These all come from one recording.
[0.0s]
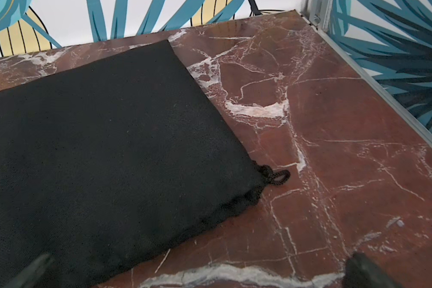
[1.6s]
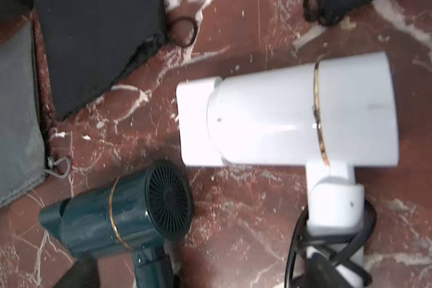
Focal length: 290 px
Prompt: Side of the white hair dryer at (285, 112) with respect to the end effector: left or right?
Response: right

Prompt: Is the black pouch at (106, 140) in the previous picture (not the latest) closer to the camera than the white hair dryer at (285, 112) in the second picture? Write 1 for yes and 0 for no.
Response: 0

